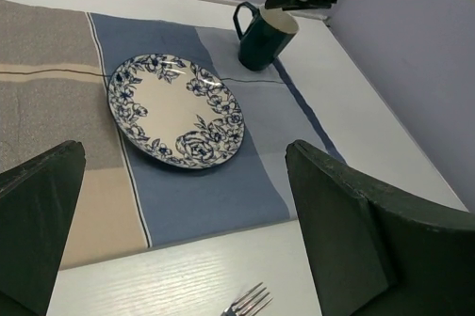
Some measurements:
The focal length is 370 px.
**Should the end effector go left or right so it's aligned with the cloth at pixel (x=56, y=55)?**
left

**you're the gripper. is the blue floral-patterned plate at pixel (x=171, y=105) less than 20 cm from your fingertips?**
No.

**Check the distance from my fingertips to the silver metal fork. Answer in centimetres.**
34.6

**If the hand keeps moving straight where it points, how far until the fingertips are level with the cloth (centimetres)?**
30.7

